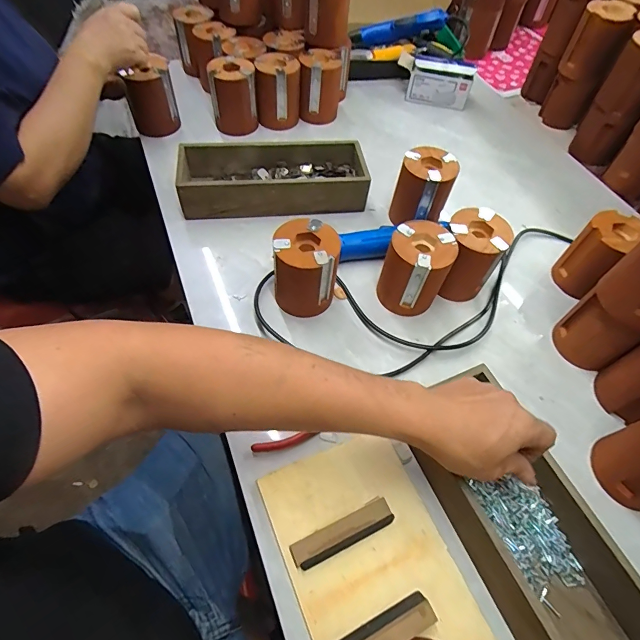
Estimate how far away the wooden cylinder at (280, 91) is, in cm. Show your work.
Edges: (277, 52), (277, 130)
Physical size: about 14.1 cm
Size in the image = 130 - 52 = 78 px
Focal length: about 400 px
Distance from the camera = focal length * physical size / size in the image = 400 * 14.1 / 78 = 72.3 cm
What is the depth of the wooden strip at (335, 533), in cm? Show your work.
Edges: (293, 560), (389, 507)
Physical size: about 10.4 cm
Size in the image = sqrt((389 - 293)^2 + (560 - 507)^2) = 110 px
Distance from the camera = focal length * physical size / size in the image = 400 * 10.4 / 110 = 37.8 cm
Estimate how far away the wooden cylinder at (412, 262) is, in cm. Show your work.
Edges: (437, 222), (392, 312)
Physical size: about 13.0 cm
Size in the image = sqrt((437 - 392)^2 + (312 - 222)^2) = 101 px
Distance from the camera = focal length * physical size / size in the image = 400 * 13.0 / 101 = 51.5 cm
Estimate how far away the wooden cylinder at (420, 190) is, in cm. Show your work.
Edges: (420, 146), (397, 225)
Physical size: about 12.4 cm
Size in the image = sqrt((420 - 397)^2 + (225 - 146)^2) = 82 px
Distance from the camera = focal length * physical size / size in the image = 400 * 12.4 / 82 = 60.5 cm
